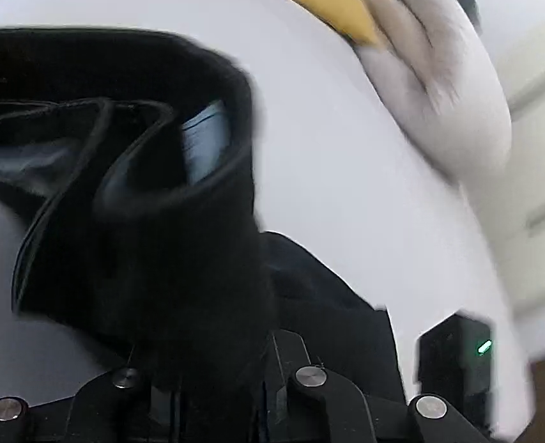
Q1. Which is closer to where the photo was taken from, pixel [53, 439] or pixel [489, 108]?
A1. Pixel [53, 439].

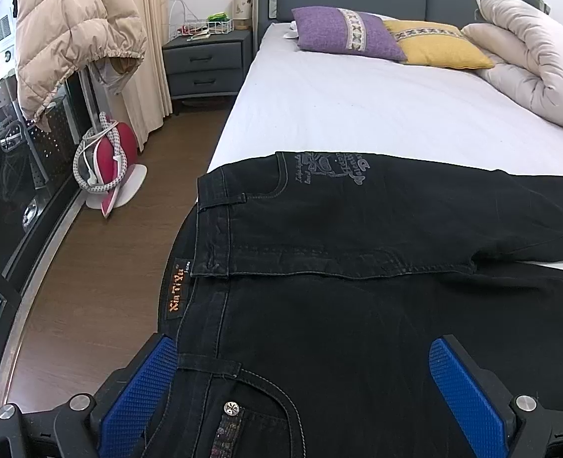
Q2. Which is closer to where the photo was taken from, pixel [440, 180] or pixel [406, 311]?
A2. Pixel [406, 311].

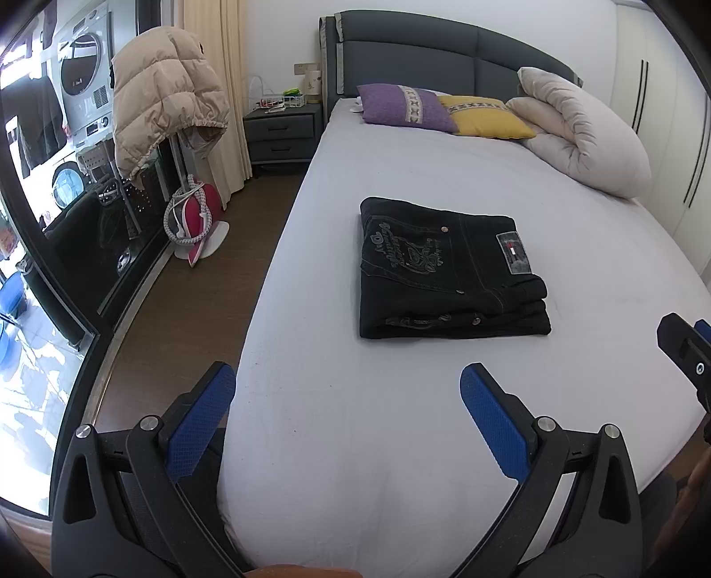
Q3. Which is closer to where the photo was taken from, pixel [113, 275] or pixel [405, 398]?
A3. Pixel [405, 398].

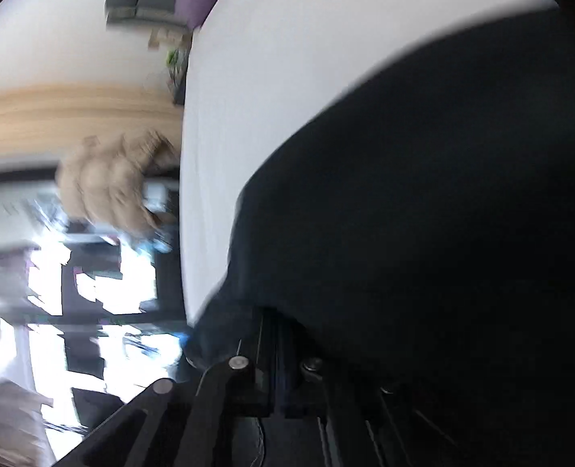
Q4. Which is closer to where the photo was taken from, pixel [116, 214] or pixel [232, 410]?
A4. Pixel [232, 410].

